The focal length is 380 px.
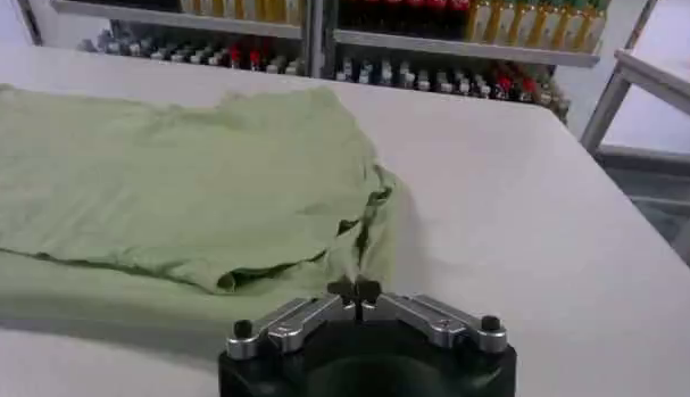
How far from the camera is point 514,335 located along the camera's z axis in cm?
28.8

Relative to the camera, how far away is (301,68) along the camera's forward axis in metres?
1.264

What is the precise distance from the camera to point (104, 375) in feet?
0.812

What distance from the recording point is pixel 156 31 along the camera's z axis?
1294 millimetres

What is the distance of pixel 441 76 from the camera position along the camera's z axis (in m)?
1.235

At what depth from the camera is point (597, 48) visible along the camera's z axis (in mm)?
1181
